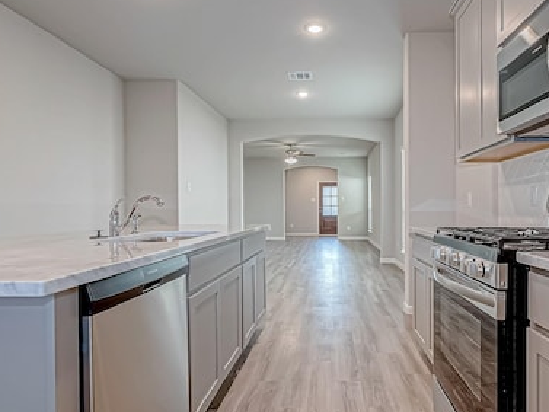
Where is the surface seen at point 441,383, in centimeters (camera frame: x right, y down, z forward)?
(79, 82, 205)

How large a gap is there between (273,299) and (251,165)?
8.62 metres

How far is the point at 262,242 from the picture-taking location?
3762mm

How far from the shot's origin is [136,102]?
5450mm

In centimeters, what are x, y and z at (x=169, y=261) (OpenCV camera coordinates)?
(-39, 21, 176)

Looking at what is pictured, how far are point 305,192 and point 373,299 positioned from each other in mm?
9665

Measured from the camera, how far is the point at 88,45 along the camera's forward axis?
165 inches

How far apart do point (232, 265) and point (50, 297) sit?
1.63 meters

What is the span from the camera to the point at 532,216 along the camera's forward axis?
2.29 m

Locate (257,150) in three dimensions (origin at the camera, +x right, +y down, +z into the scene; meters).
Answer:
(-0.40, -1.39, 10.92)

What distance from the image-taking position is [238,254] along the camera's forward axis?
2882 mm

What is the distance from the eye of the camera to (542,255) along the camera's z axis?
1.19 meters

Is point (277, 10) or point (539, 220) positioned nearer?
point (539, 220)

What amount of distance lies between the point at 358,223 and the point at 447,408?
11064mm

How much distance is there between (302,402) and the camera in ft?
8.20

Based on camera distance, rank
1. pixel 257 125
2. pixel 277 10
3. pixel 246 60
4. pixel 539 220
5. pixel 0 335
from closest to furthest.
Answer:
1. pixel 0 335
2. pixel 539 220
3. pixel 277 10
4. pixel 246 60
5. pixel 257 125

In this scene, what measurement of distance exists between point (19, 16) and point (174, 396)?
3.20m

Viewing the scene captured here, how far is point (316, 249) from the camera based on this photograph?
9.95 meters

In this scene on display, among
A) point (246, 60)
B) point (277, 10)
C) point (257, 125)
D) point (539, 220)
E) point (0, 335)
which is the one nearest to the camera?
point (0, 335)

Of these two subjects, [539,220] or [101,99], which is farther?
[101,99]

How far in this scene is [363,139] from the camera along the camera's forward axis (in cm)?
772

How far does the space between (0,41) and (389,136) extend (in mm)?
5882
